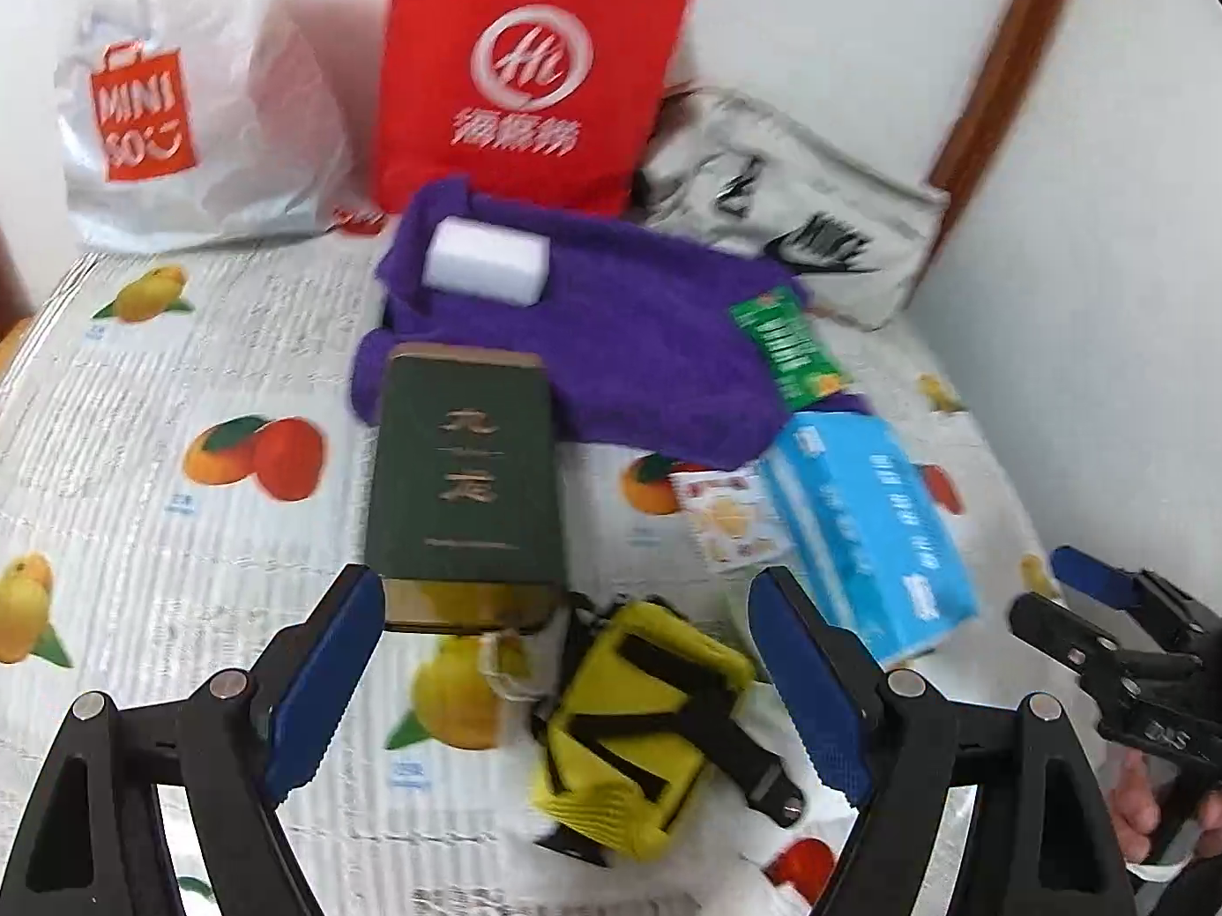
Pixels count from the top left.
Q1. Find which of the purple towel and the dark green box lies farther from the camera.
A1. purple towel

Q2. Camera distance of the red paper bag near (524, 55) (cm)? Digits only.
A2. 33.8

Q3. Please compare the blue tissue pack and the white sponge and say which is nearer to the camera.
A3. blue tissue pack

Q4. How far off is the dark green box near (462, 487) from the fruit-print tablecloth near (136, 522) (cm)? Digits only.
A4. 18.0

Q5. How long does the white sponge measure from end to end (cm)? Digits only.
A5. 8.7

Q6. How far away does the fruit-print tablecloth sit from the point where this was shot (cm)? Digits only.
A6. 20.8

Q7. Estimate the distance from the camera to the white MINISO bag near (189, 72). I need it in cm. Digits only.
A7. 21.4

